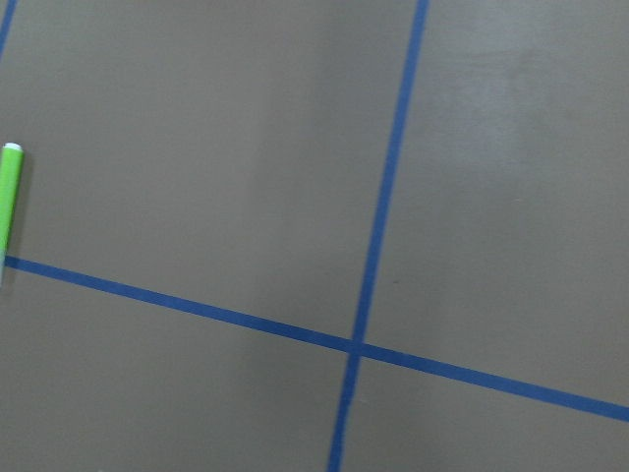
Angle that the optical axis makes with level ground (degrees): 79
